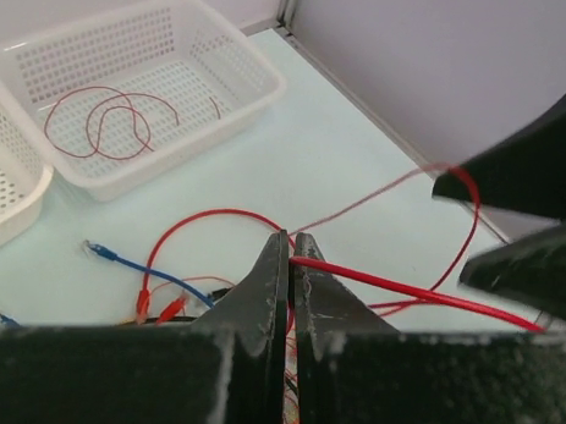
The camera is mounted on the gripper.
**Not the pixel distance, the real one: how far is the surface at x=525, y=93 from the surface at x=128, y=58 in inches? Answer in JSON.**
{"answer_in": 24.7}

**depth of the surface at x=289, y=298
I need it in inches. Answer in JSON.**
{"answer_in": 3.8}

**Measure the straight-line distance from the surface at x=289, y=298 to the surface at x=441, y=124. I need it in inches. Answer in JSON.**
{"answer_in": 32.1}

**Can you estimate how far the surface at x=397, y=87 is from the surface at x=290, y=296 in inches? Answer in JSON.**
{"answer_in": 33.2}

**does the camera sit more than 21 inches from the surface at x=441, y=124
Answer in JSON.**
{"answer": true}

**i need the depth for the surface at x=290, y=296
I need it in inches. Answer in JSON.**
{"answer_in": 3.9}

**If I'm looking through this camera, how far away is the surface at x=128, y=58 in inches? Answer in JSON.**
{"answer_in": 30.1}

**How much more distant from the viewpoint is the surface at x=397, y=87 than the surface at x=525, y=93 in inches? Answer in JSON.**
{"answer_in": 6.5}

